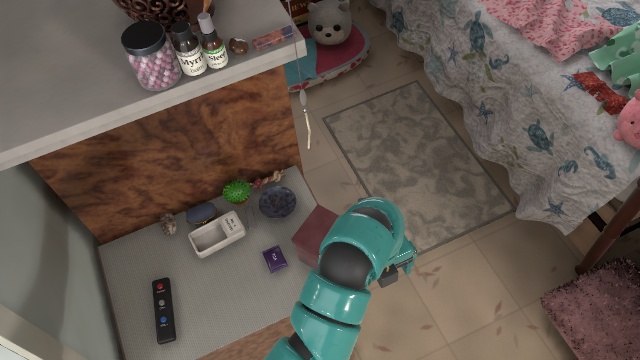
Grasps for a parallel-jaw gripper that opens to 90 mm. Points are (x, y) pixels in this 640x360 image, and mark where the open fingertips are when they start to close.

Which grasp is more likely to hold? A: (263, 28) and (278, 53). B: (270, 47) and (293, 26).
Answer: A

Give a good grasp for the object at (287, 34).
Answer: [[268, 30], [280, 48]]

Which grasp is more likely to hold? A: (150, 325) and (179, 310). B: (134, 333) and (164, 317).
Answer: A

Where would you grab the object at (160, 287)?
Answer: [[152, 312], [177, 305]]

